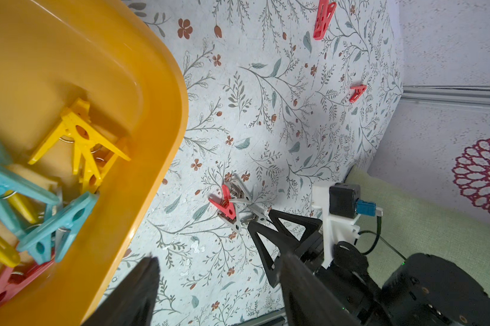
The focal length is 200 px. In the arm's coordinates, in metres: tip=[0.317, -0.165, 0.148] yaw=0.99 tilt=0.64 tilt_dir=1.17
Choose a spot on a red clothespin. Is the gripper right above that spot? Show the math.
Red clothespin: at (325, 12)
Going straight down, the gripper lands at: (138, 163)
Offset right in the picture ~ 0.288 m
Offset up in the picture ~ 0.159 m
Picture right, in the arm's axes = (cos(yaw), sin(yaw)) = (cos(0.99), sin(0.99)) = (0.549, 0.836)
Picture up, in the arm's axes = (-sin(yaw), cos(yaw)) = (-0.836, 0.549)
Move = offset right * picture right + offset up * picture up = 0.288 * (0.549, 0.836) + 0.159 * (-0.836, 0.549) = (0.025, 0.328) m
New position = tip + move = (0.317, -0.165) + (0.025, 0.328) = (0.342, 0.163) m
Distance to move = sqrt(0.025**2 + 0.328**2) = 0.329 m
Lined up (within 0.02 m)? 0.329 >= 0.02, so no
